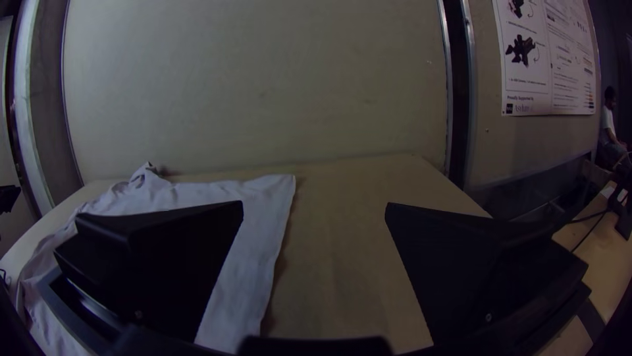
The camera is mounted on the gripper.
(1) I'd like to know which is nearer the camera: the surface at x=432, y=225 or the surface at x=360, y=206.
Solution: Closer: the surface at x=432, y=225
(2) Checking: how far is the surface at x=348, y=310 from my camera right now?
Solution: I'd say 17.8 cm.
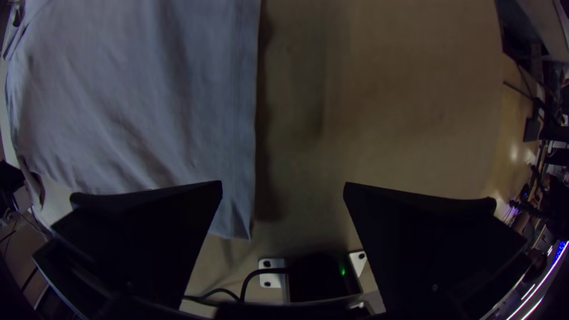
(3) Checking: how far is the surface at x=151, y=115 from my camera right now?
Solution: I'd say 13.3 cm.
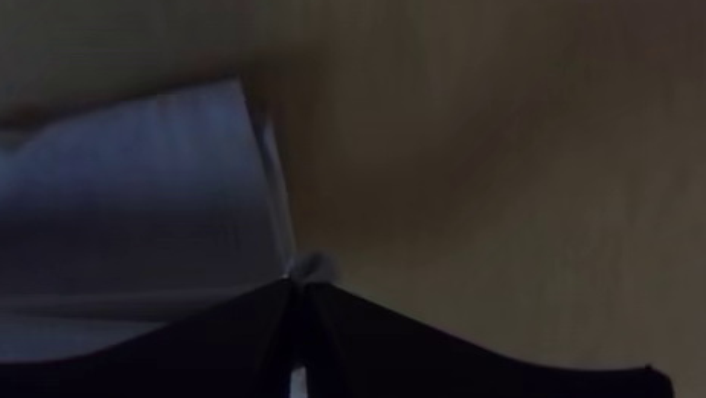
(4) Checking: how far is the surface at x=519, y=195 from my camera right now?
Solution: I'd say 17.2 cm.
